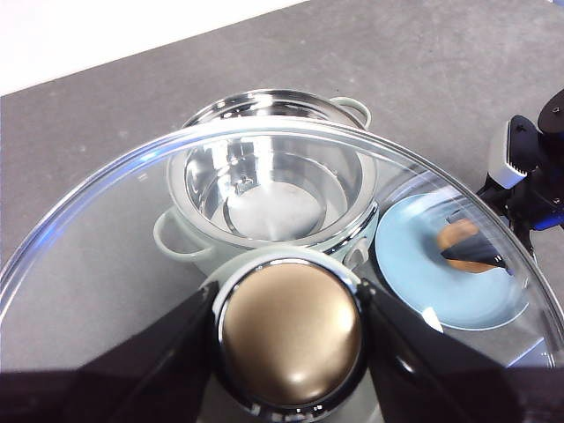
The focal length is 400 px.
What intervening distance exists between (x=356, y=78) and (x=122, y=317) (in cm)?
56.1

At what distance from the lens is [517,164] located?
36.4 cm

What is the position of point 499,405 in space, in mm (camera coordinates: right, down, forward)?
(32, 30, 61)

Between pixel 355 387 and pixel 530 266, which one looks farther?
pixel 530 266

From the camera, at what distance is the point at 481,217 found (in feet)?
0.546

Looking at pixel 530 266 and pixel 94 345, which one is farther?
pixel 94 345

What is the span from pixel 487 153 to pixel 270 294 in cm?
62.9

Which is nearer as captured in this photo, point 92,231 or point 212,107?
point 212,107

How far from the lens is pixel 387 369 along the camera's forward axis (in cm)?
10.7

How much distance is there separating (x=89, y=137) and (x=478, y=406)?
709mm

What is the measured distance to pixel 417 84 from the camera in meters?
0.737

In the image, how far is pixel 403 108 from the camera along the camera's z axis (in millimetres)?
699

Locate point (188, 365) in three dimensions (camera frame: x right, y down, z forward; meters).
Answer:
(-0.026, 0.039, 0.103)

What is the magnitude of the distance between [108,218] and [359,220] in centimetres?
35.9

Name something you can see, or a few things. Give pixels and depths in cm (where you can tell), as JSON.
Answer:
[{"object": "clear glass lid", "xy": [106, 256]}, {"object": "plate", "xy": [414, 256], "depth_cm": 52.4}]

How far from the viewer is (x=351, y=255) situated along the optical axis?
431mm

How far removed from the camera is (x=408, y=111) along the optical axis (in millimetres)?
695

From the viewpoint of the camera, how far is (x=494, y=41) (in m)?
0.815
